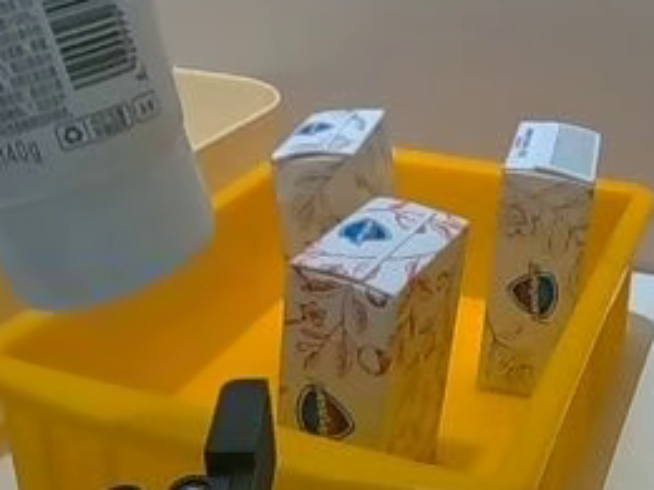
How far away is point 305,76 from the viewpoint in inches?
22.38

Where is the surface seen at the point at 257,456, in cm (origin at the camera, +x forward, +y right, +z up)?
(15.8, -1.1, -3.3)

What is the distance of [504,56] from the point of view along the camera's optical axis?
1.680ft

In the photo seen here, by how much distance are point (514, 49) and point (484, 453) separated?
229 mm

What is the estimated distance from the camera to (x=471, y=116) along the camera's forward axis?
20.98 inches

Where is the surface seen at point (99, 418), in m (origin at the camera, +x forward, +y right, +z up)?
(0.281, -0.062, -0.048)

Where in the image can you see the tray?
[116, 368]

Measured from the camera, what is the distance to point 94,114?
0.20 m

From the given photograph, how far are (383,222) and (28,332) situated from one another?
119 mm

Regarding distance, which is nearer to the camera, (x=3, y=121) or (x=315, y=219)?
(x=3, y=121)

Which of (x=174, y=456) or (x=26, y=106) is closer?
(x=26, y=106)

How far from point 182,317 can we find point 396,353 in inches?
5.63

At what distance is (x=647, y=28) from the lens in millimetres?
473

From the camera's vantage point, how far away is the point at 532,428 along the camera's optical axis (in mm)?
268

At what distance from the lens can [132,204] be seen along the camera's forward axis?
213 mm

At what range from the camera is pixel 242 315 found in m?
0.46

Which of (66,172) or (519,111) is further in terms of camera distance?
(519,111)

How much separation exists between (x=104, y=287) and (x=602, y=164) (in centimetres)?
35.2
